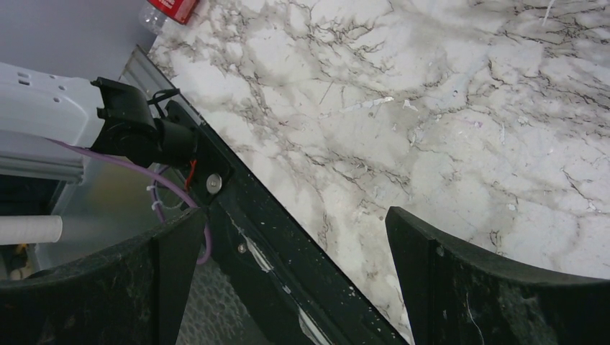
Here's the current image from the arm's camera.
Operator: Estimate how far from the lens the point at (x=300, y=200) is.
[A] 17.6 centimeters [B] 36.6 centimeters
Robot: [B] 36.6 centimeters
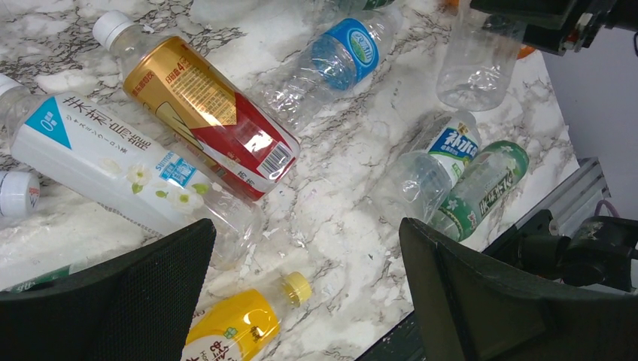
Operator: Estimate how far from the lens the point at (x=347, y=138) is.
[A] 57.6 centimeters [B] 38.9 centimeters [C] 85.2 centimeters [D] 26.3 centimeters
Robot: [B] 38.9 centimeters
